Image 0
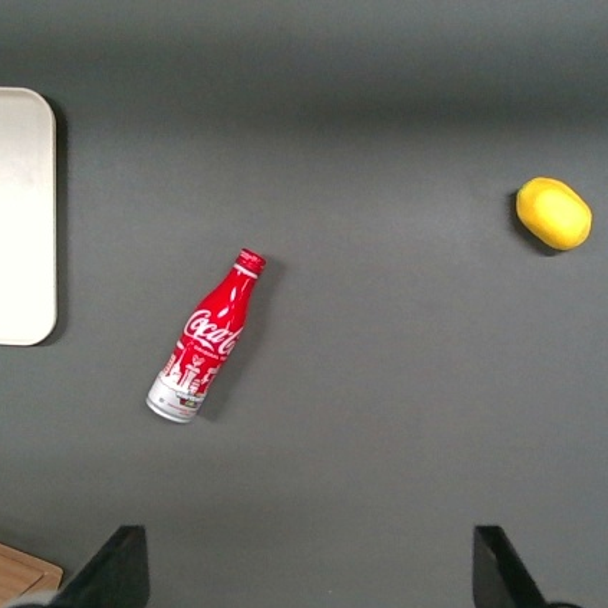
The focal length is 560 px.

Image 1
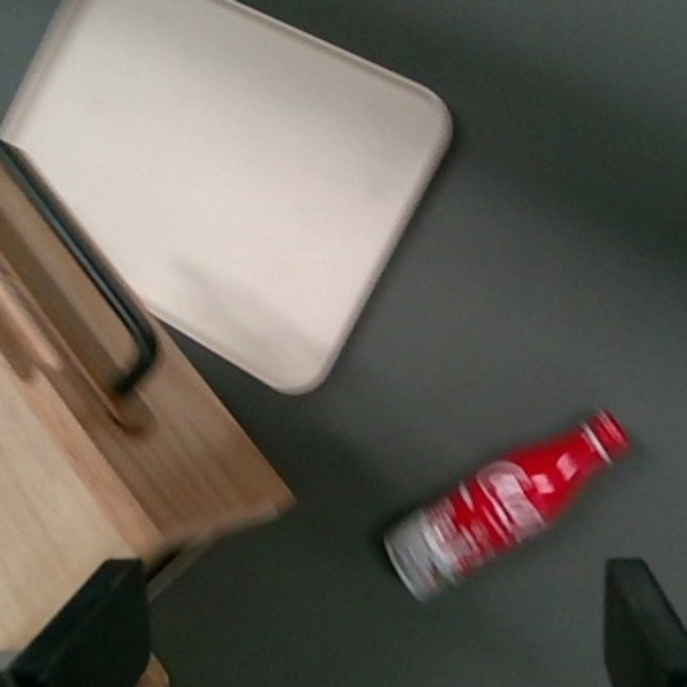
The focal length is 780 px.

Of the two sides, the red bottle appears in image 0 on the left.
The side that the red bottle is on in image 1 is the right.
